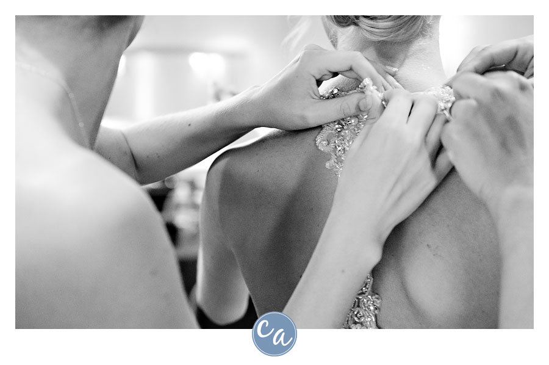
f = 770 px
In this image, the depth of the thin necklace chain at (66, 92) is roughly 26.6 inches.
